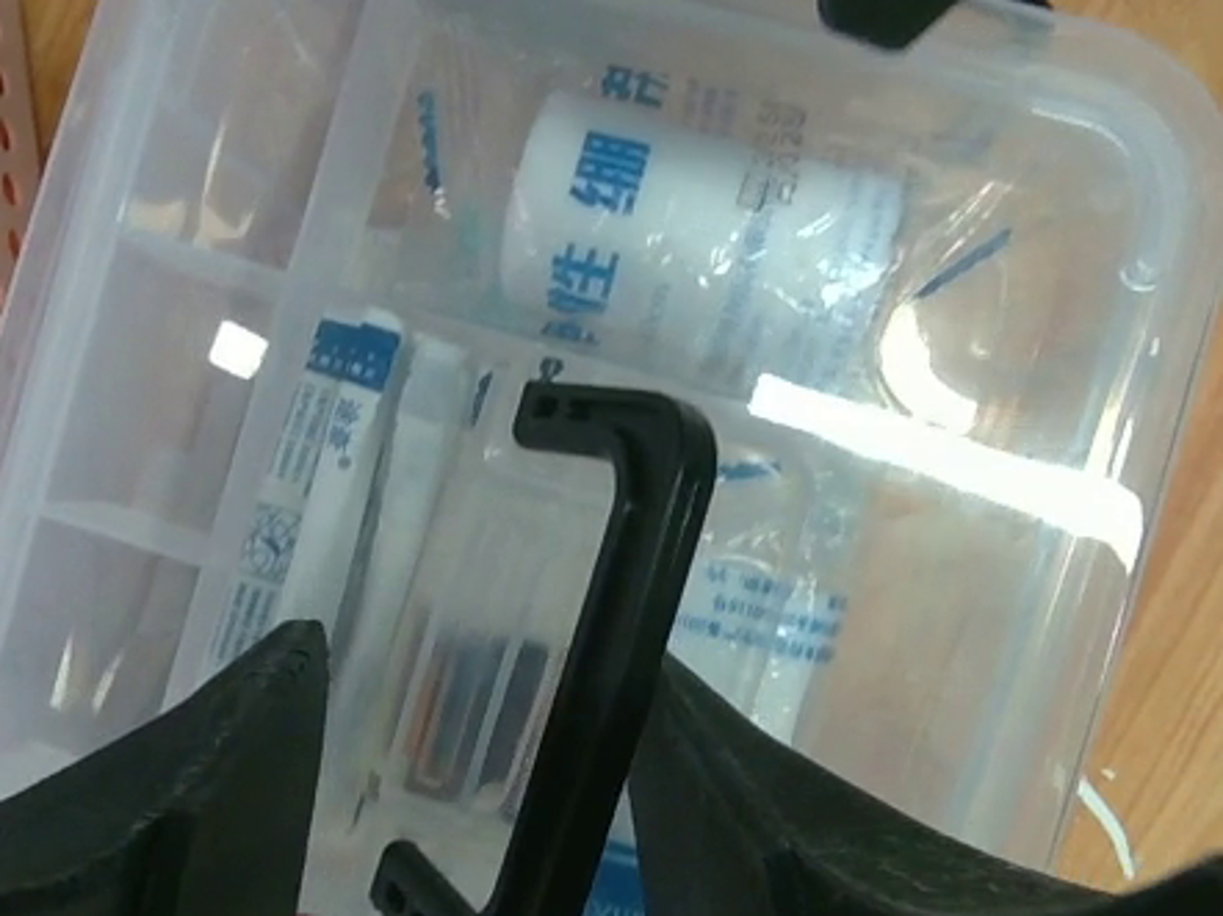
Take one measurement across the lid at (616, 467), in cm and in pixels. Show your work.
Physical size ~ 17.0 cm
Endpoints: (5, 314), (1130, 596)
Apparent size = sqrt((1130 - 5)**2 + (596 - 314)**2) = 1160 px
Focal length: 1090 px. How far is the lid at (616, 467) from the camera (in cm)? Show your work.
Distance from the camera = focal length * physical size / apparent size = 1090 * 17.0 / 1160 = 16.0 cm
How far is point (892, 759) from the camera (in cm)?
15.1
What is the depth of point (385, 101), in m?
0.163
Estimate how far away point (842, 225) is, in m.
0.147
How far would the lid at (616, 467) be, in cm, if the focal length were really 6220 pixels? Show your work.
Distance from the camera = focal length * physical size / apparent size = 6220 * 17.0 / 1160 = 91.2 cm
